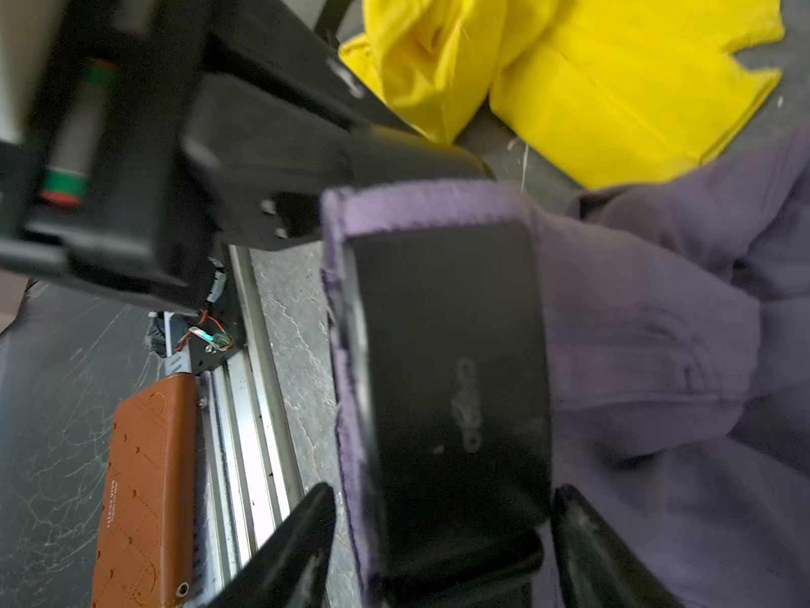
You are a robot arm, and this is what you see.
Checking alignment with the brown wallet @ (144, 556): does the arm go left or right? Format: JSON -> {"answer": "left"}
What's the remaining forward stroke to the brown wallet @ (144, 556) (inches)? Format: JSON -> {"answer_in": 4.2}
